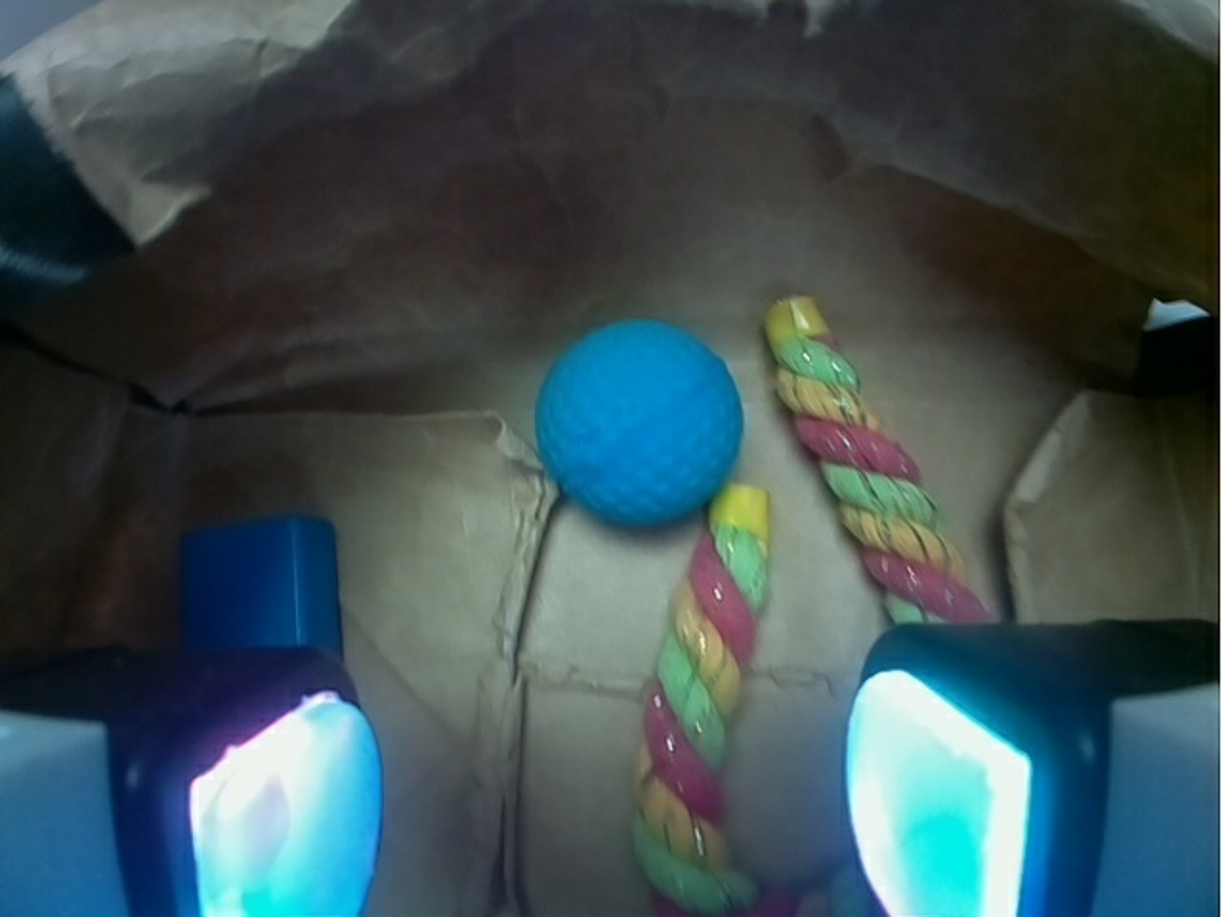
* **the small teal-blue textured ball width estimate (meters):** 0.038
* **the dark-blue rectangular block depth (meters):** 0.129
